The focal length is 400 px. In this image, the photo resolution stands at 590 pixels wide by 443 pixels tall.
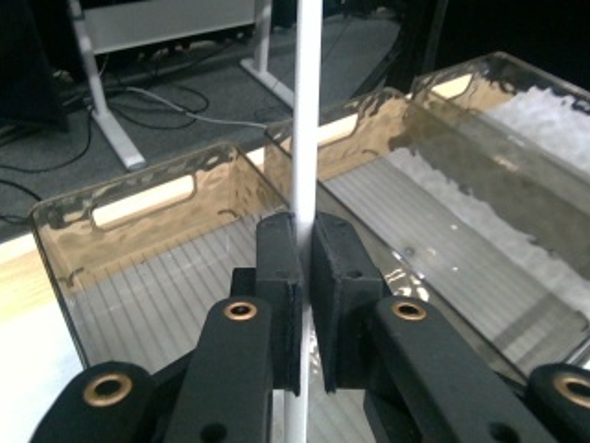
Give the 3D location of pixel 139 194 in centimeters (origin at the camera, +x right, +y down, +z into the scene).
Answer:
(-11.7, -2.0, 29.1)

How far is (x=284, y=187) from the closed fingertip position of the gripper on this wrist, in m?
0.213

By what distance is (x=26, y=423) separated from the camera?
0.749 feet

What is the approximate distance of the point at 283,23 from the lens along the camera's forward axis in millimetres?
2145

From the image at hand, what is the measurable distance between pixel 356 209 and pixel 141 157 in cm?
114.2

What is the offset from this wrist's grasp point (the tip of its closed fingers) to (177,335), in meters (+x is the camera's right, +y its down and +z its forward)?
(-0.084, 0.073, 0.164)

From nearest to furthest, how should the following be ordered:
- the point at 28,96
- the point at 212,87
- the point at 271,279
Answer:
the point at 271,279 → the point at 28,96 → the point at 212,87

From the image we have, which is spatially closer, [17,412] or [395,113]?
[17,412]

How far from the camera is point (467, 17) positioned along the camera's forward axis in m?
1.263

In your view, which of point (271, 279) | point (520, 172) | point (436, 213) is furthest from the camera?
point (436, 213)

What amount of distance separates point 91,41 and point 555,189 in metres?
1.428

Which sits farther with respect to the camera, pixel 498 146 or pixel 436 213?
pixel 436 213

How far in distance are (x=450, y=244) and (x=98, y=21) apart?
136.9 centimetres

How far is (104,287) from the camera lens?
0.295m

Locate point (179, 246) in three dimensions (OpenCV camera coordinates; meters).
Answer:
(-0.097, 0.021, 0.328)

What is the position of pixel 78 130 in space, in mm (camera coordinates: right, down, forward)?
(-820, -345, 1450)

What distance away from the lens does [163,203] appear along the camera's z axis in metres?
0.311

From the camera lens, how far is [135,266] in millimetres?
310

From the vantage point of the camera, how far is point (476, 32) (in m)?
1.247

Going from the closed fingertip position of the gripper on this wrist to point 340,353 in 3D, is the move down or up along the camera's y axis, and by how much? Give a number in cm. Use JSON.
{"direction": "down", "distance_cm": 1.9}

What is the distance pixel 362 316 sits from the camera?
7.9 cm

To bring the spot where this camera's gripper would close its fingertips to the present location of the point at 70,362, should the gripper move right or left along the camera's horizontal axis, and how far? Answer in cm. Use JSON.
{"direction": "left", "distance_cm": 15.1}

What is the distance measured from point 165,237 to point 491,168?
0.283m

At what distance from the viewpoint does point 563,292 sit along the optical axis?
0.339 m

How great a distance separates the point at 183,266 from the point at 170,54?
181.9 centimetres

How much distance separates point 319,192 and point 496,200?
17.2cm

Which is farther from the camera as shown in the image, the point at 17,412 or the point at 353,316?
the point at 17,412
